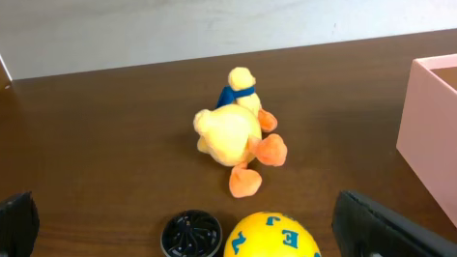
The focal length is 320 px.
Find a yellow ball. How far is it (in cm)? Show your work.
Position in the image: (271, 244)
Opposite edges: (227, 241), (314, 241)
Span in the image = 314 - 227 = 87 px
Actual span ≈ 5.9 cm
Distance = focal length · actual span / span in the image = 320 · 5.9 / 87 = 21.7 cm
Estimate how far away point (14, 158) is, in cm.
44.9
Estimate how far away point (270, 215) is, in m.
0.229
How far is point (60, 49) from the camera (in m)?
0.680
